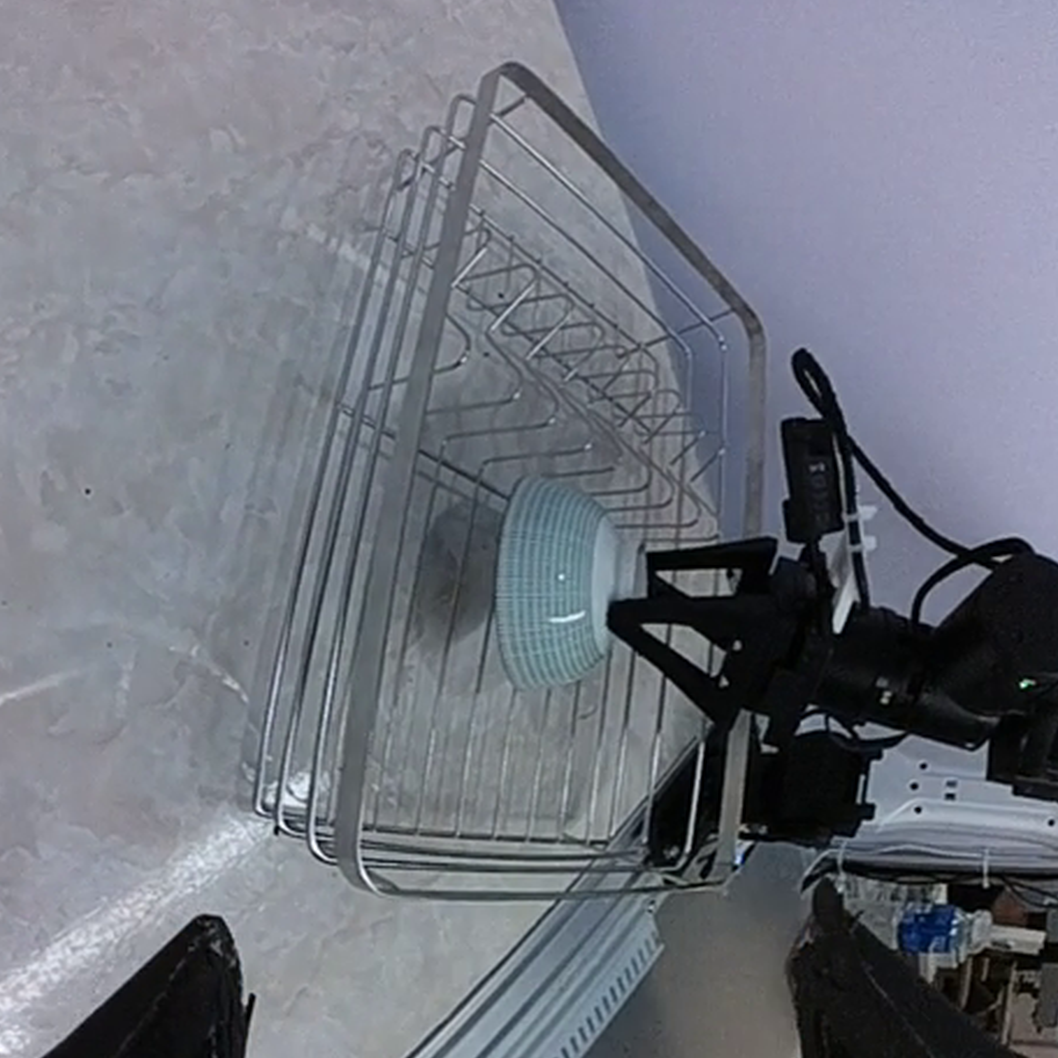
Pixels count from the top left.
The dish rack located at (546, 328) to the small white-and-light-blue bowl located at (567, 564), how far?
Answer:
Roughly 246 mm in a straight line.
